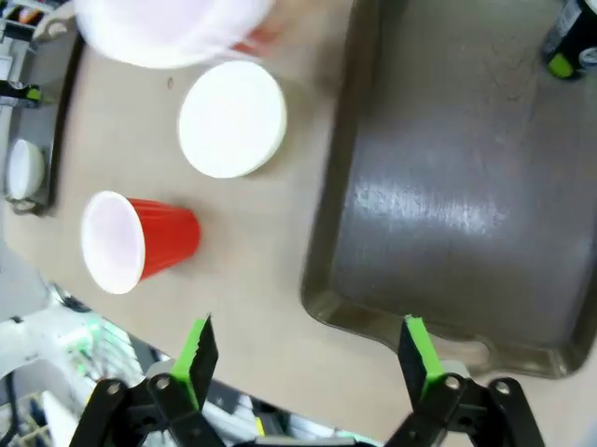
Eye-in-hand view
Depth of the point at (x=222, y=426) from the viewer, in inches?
22.8 in.
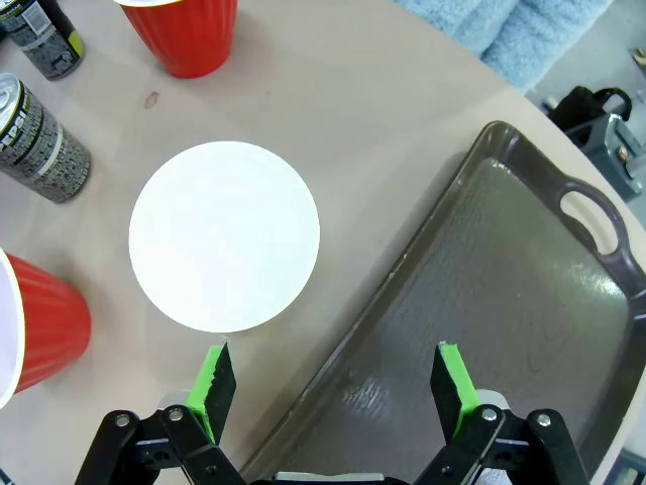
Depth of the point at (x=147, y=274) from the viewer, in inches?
7.5 in.
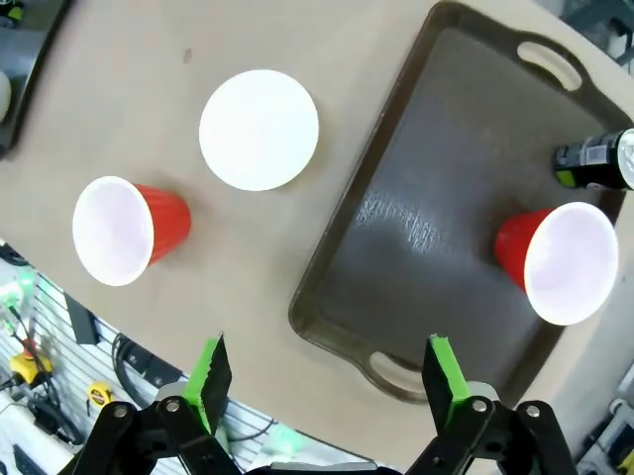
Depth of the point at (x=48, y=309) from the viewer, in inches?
23.9 in.
